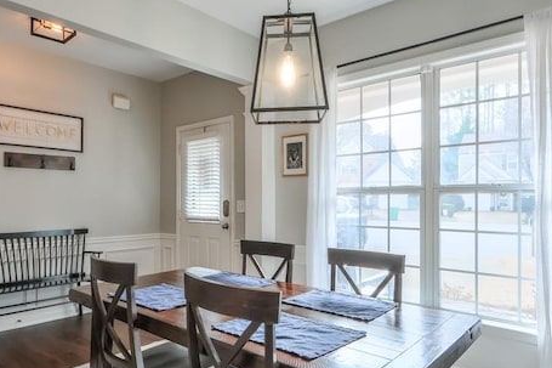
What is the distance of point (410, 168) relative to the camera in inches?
118

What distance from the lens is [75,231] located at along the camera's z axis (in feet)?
12.9

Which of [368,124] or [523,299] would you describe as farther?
[368,124]

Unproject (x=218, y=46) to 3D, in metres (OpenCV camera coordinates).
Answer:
(-0.50, -1.16, 3.30)

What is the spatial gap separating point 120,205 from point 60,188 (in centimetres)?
73

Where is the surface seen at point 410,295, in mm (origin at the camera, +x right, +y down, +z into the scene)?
(1034, 870, 2963)

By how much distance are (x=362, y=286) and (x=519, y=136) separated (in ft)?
5.11

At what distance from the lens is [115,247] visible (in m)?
4.36

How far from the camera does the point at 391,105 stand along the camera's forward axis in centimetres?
312

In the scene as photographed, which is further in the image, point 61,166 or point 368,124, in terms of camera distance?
point 61,166

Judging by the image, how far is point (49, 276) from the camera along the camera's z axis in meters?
3.67

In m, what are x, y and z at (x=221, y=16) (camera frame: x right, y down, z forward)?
(-0.47, -1.40, 3.27)

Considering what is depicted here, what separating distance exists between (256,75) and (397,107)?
5.21 ft

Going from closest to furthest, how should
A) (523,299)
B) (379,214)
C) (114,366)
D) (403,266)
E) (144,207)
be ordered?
(114,366) < (403,266) < (523,299) < (379,214) < (144,207)

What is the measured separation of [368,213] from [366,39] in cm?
141

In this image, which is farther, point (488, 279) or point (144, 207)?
point (144, 207)

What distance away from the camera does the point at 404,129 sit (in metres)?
3.04

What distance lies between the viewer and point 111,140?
4.41 metres

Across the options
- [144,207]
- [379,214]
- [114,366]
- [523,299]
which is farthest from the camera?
[144,207]

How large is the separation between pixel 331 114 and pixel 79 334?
3.06 meters

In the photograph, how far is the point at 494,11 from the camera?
268 centimetres

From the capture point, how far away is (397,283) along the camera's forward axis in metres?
2.06

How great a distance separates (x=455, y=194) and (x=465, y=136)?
41 centimetres
